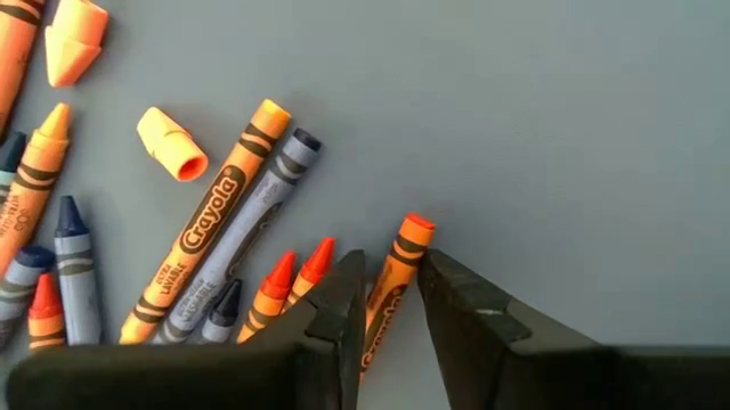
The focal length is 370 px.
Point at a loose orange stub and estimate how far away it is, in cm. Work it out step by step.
Pixel: (172, 144)
Endpoints: (142, 118), (202, 174)
Size in the image = sqrt((202 - 142)^2 + (174 - 118)^2) = 82 px
Actual size: about 2.2 cm
Distance = focal length * actual size / size in the image = 370 * 2.2 / 82 = 9.9 cm
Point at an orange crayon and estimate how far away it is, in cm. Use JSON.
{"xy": [392, 279], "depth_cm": 10.2}
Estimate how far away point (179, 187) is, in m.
0.108
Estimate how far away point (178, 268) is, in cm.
10.6
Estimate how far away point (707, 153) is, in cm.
9.5
